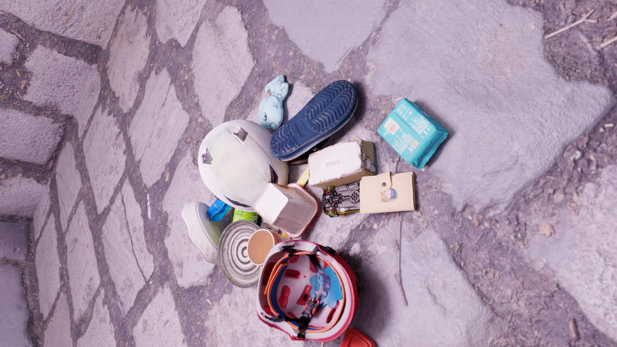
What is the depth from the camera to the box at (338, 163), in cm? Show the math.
Opposite edges: (309, 172), (375, 155)
Real size parallel to the image plane ≈ 16.0 cm
Size in the image = sqrt((375 - 309)^2 + (172 - 155)^2) = 68 px
Focal length ≈ 440 px
Depth = focal length * real size / size in the image = 440 * 16.0 / 68 = 103.5 cm
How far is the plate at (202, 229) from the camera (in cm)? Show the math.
Opposite edges: (181, 210), (218, 261)
Real size parallel to the image plane ≈ 18.2 cm
Size in the image = sqrt((218 - 181)^2 + (261 - 210)^2) = 63 px
Depth = focal length * real size / size in the image = 440 * 18.2 / 63 = 127.1 cm
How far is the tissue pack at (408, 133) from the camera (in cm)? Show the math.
Opposite edges: (389, 114), (434, 152)
Real size parallel to the image plane ≈ 12.1 cm
Size in the image = sqrt((434 - 389)^2 + (152 - 114)^2) = 59 px
Depth = focal length * real size / size in the image = 440 * 12.1 / 59 = 90.2 cm
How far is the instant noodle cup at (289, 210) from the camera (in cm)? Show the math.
Opposite edges: (263, 190), (310, 222)
Real size parallel to the image plane ≈ 13.8 cm
Size in the image = sqrt((310 - 263)^2 + (222 - 190)^2) = 57 px
Depth = focal length * real size / size in the image = 440 * 13.8 / 57 = 106.5 cm
